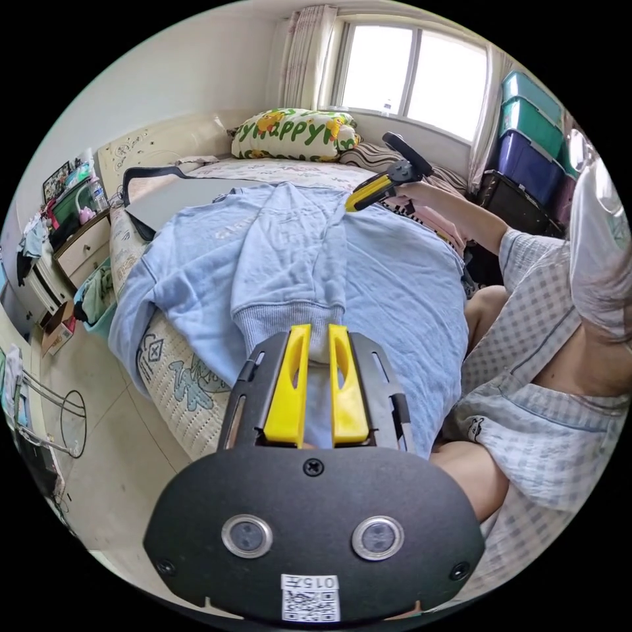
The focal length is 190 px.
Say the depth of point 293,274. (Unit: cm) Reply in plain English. The range from the camera to point 293,274 is 22.8 cm.
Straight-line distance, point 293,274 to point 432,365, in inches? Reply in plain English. The 3D distance between point 293,274 and point 432,365 comes to 8.0 in.
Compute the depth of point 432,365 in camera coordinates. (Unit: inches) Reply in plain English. From the viewpoint of this photo, point 432,365 is 7.5 in away.
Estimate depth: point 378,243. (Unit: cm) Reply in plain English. The distance from the camera to point 378,243 is 32.2 cm.
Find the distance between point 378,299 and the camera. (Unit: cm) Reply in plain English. The range from the camera to point 378,299 is 23.7 cm.
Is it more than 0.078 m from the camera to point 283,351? Yes
